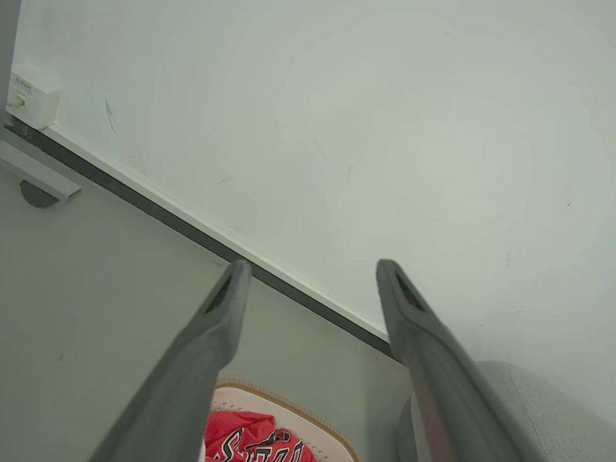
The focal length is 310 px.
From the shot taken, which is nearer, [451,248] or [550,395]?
[550,395]

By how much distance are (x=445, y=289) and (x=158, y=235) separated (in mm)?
727

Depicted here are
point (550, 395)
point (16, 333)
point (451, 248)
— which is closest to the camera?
point (16, 333)

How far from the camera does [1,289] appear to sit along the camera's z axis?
1.538 feet

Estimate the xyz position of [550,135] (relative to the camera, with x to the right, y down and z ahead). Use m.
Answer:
(0.468, -0.184, 0.596)

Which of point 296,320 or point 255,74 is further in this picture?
point 296,320

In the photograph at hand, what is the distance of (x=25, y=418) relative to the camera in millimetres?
380

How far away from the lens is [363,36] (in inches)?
21.66

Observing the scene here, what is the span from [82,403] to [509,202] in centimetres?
85.8

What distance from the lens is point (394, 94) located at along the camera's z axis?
1.935ft

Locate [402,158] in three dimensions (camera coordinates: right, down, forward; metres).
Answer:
(0.193, -0.148, 0.647)

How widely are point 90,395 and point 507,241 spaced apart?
2.821ft

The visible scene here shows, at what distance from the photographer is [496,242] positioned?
717 millimetres

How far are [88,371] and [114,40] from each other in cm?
59.2

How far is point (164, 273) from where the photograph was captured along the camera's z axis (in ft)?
2.224

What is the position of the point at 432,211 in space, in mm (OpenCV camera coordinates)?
(277, -43, 696)

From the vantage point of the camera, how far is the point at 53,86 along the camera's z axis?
623 millimetres

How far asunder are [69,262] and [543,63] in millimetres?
925

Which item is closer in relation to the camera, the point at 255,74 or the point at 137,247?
the point at 255,74

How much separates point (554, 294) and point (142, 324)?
37.86 inches

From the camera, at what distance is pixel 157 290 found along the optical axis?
63.7 centimetres

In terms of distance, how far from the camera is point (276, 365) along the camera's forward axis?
2.238 feet

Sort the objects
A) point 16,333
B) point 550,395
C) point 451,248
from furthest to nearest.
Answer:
point 451,248
point 550,395
point 16,333
